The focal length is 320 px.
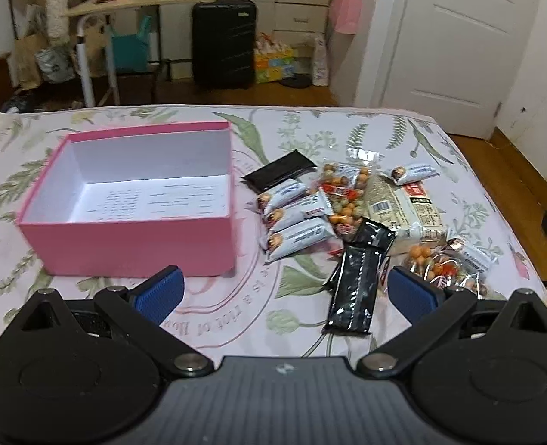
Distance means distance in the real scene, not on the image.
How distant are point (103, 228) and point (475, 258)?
0.51m

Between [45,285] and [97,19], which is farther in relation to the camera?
[97,19]

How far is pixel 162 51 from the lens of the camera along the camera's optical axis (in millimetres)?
1650

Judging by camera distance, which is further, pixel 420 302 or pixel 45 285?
pixel 45 285

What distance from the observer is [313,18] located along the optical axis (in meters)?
1.71

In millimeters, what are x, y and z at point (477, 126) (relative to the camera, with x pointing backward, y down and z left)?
(-1632, -566, -1260)

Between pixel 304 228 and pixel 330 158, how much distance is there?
0.22 meters

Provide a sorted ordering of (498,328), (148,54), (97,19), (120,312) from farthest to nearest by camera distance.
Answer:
(148,54) → (97,19) → (120,312) → (498,328)

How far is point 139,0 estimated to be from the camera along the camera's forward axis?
886 millimetres

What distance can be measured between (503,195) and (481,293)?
1.32 meters

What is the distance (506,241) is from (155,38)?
1834 millimetres

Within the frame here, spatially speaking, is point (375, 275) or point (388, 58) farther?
point (388, 58)

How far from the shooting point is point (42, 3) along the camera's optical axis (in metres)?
1.21

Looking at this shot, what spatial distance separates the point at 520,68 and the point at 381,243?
179.6 centimetres

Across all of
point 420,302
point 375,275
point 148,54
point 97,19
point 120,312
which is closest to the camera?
point 120,312

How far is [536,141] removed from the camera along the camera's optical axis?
4.266 feet

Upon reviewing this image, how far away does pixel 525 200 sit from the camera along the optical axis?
4.339 ft

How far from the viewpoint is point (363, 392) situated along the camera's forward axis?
54 mm

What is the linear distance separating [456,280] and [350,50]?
1.50 metres

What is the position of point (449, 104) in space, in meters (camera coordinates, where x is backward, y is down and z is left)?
(-1.532, -0.646, -0.995)

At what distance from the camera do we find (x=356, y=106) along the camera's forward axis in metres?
1.55

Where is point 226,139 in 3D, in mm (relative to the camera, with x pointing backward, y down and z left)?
(-488, -129, 74)

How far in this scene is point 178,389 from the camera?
55 millimetres
